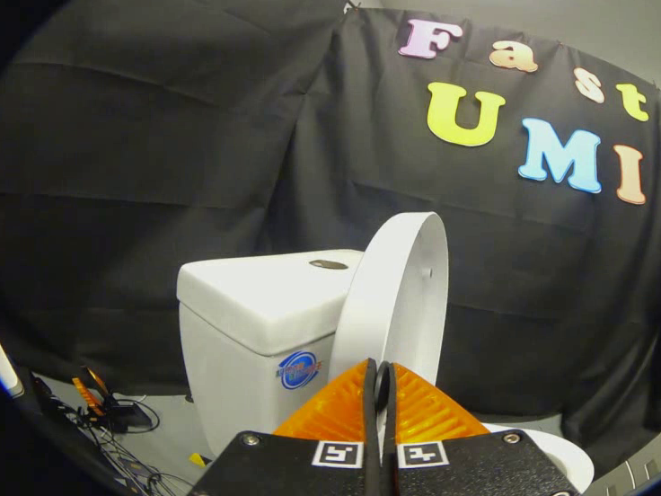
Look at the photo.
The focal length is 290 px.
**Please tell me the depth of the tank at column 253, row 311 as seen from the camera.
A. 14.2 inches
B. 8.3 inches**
B.

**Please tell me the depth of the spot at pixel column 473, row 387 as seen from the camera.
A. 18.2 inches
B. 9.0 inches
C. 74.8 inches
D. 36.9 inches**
D.

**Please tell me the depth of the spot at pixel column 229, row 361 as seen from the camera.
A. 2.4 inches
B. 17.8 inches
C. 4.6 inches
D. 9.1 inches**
D.

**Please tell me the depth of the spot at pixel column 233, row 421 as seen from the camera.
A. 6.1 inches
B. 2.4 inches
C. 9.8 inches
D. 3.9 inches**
C.

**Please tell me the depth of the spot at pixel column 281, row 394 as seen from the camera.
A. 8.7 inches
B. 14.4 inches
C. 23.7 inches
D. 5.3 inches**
A.

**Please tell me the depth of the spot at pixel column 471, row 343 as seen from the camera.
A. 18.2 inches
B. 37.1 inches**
B.

